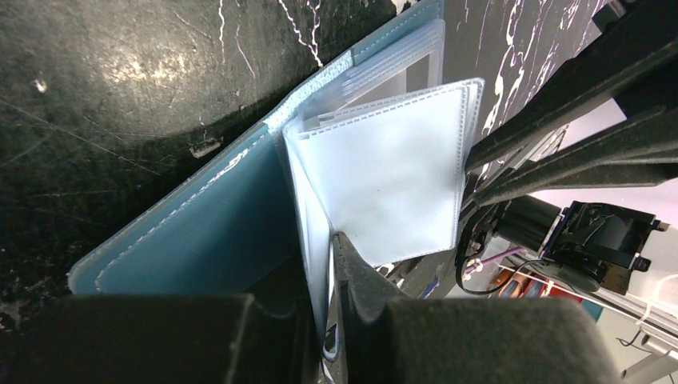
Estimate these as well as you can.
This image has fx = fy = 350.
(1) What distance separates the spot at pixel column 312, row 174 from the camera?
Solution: Around 11.5 centimetres.
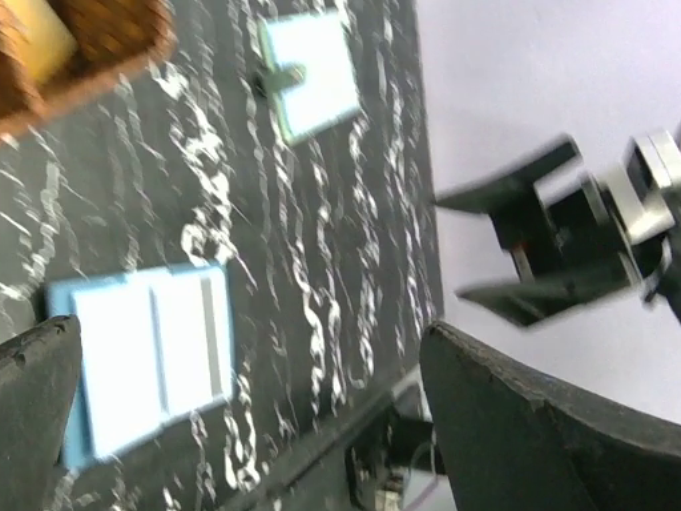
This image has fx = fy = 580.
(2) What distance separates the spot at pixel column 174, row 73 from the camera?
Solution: Around 39.3 centimetres.
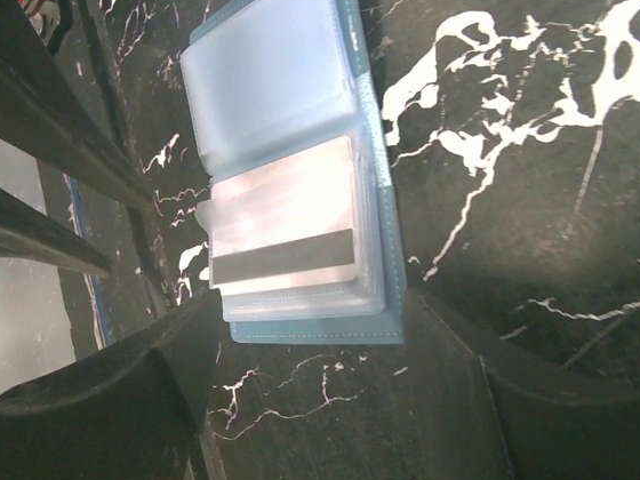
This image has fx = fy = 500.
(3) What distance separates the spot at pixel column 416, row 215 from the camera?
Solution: Around 17.9 centimetres.
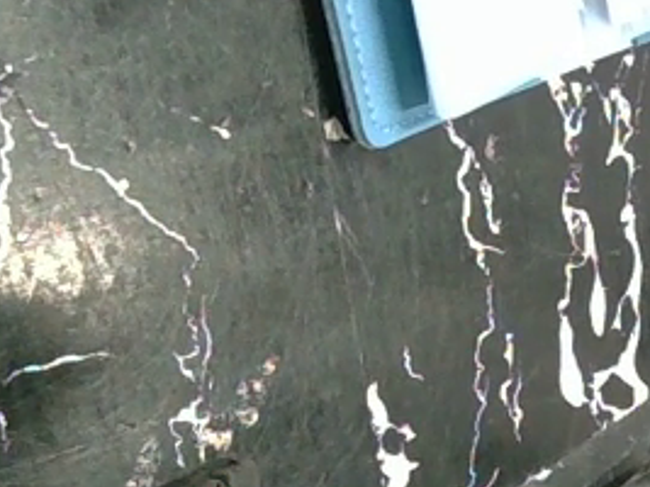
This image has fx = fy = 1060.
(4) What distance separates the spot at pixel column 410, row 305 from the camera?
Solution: Around 22.8 centimetres.
